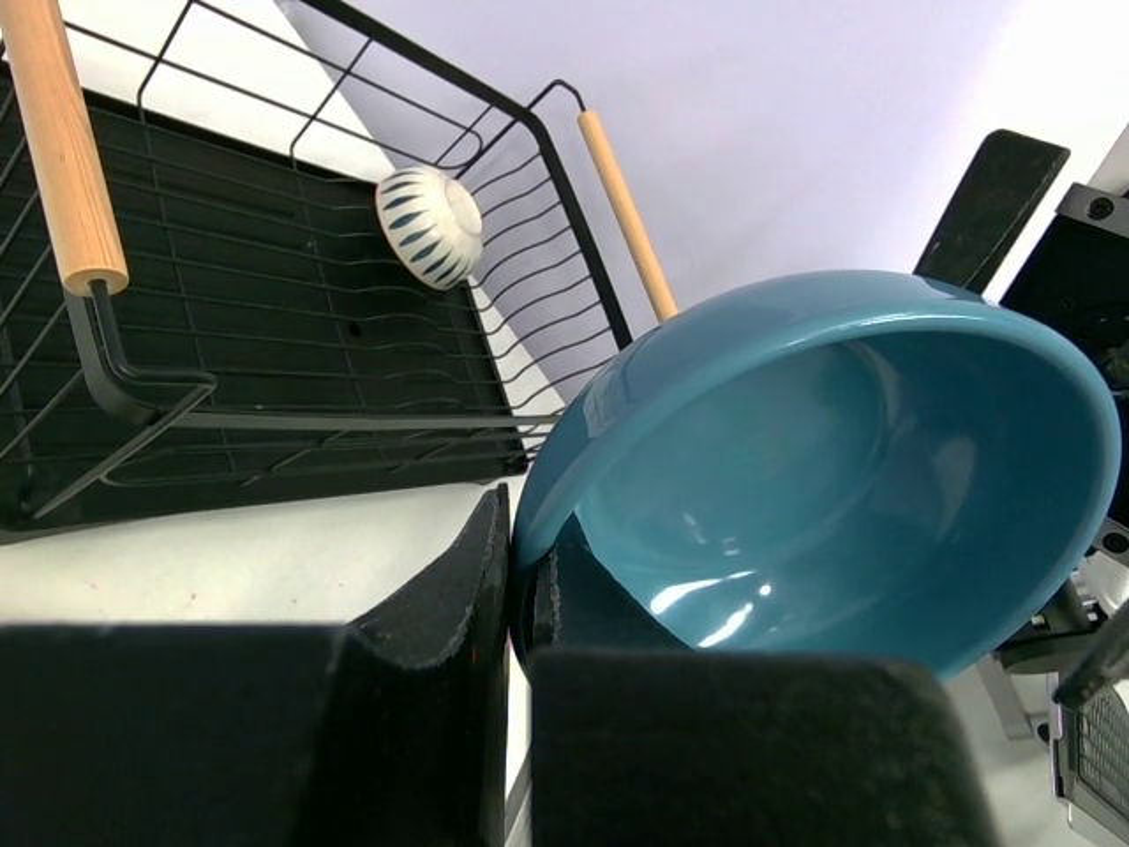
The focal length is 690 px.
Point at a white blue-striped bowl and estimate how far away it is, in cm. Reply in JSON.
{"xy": [427, 228], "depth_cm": 57.9}
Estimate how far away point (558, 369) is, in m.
0.841
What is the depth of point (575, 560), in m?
0.104
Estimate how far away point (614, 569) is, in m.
0.165
